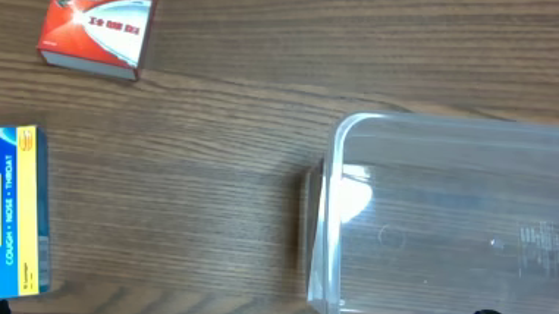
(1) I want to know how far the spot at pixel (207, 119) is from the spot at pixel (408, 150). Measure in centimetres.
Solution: Somewhere around 15 cm.
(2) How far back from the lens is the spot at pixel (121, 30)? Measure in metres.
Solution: Its depth is about 0.33 m.
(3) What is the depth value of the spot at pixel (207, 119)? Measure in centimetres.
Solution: 36 cm, roughly.
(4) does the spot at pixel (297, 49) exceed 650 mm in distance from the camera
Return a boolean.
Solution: false
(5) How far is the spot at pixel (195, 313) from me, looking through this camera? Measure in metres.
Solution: 0.33 m, roughly.
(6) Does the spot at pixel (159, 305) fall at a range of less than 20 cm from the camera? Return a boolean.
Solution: false
